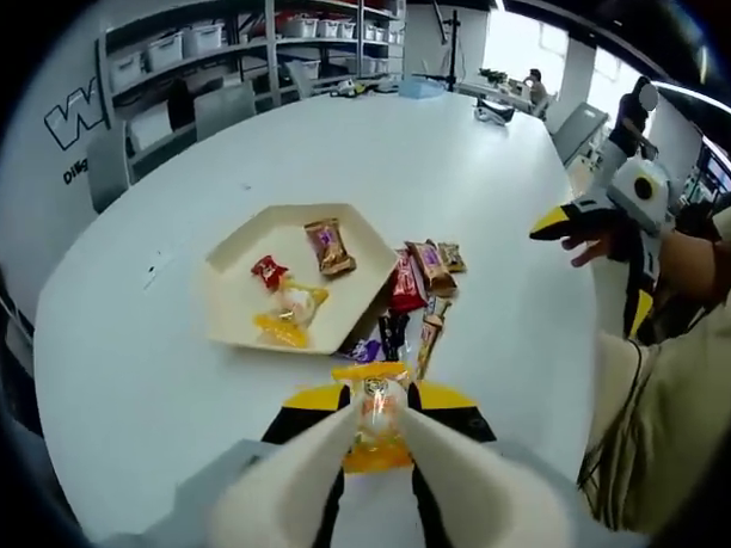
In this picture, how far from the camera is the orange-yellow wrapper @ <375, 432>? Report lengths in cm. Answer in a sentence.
It's about 11.1 cm away.
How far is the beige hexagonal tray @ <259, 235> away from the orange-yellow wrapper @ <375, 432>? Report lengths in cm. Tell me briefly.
27.3 cm or so.
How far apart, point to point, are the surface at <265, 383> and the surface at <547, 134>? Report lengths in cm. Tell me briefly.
Somewhere around 140.2 cm.
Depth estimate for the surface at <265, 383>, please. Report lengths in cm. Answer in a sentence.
The surface at <265, 383> sits about 19.5 cm away.
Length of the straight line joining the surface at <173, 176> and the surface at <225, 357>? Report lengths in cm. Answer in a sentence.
The distance is about 60.9 cm.
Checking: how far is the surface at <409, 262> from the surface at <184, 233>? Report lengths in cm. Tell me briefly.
Just about 35.7 cm.
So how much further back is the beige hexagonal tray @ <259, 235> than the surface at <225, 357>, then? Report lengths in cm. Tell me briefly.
9.6 cm more distance.
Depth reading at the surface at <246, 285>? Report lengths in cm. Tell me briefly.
Maybe 25.8 cm.
